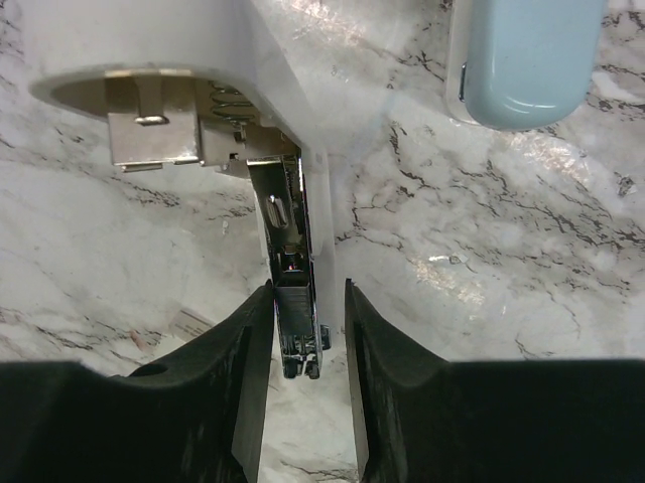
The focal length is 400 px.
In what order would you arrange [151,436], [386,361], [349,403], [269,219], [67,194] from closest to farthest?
[151,436] → [386,361] → [269,219] → [67,194] → [349,403]

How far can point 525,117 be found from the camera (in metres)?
0.103

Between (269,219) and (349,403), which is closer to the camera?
(269,219)

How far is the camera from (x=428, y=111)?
14.9cm

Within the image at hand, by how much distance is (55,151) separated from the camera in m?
0.169

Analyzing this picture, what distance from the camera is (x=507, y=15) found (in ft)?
0.312

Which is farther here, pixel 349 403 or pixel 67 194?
pixel 349 403

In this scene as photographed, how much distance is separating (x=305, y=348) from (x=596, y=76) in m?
0.147

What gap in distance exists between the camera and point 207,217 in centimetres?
17.4

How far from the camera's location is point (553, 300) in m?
0.172

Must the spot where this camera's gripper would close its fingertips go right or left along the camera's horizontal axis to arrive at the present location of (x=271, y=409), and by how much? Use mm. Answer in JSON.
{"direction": "left", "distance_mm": 23}

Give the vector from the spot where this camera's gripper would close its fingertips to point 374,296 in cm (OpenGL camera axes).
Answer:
(2.8, -0.4, -3.1)

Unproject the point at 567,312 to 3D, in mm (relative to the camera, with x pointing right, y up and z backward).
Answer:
(108, -31, -174)

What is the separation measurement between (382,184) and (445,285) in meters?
0.054

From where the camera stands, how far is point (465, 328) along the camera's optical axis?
182 mm

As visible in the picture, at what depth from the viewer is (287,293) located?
0.489 ft

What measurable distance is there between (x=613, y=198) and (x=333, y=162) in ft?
0.366

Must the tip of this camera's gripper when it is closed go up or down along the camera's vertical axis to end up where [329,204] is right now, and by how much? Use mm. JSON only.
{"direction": "up", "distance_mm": 36}

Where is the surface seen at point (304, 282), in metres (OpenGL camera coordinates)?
(-0.008, -0.015, -0.149)

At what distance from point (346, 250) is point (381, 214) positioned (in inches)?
0.86

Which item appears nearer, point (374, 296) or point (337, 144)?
point (337, 144)

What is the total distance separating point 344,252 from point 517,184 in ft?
0.246

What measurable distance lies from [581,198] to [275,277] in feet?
0.407

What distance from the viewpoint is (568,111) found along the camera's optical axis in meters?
0.101

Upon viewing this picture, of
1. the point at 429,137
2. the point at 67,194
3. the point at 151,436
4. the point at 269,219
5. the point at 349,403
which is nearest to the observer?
the point at 151,436

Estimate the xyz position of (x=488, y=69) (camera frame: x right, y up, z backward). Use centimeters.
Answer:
(4.1, 4.4, -9.9)

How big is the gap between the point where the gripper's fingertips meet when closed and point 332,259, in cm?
3.0
